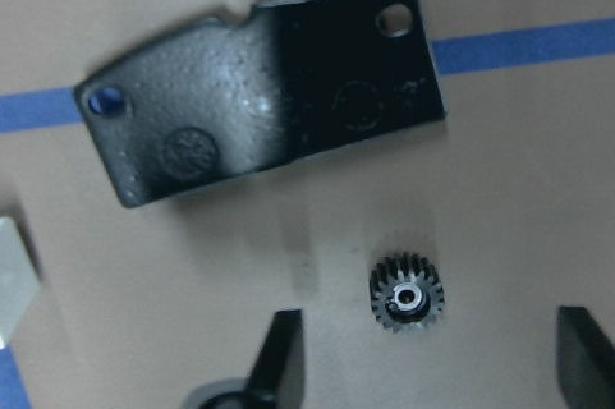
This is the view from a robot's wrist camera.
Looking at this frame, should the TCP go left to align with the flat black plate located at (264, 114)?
Yep
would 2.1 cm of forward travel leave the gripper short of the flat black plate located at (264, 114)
Nope
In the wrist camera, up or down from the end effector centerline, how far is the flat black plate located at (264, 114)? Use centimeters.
5.9 up
